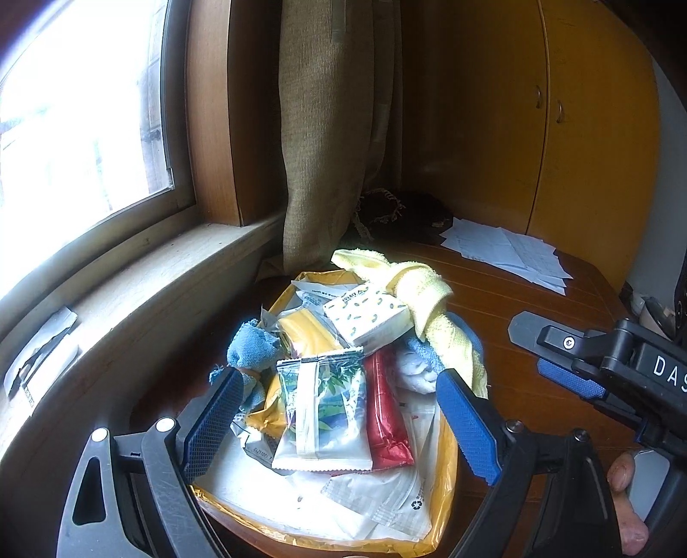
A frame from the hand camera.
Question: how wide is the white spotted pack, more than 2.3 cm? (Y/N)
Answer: Y

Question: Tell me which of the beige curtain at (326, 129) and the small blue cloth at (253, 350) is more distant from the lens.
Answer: beige curtain

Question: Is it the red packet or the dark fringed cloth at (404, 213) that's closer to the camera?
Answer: red packet

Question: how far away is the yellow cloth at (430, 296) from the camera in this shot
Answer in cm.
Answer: 19.9

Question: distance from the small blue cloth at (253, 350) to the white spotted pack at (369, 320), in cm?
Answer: 9.5

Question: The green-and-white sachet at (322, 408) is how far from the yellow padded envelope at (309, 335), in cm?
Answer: 7.5

